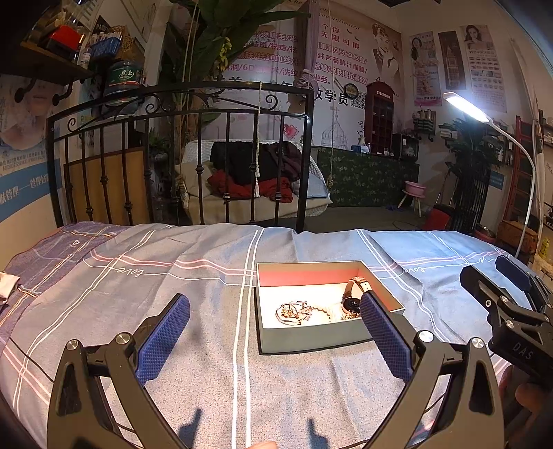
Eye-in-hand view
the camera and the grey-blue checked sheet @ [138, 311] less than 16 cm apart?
no
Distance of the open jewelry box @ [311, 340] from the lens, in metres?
0.230 m
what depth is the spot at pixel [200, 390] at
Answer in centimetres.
16.6 cm
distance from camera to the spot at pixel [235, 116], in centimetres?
218.8 cm
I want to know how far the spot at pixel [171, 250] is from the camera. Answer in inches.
16.9 in
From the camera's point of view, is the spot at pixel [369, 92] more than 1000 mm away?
yes
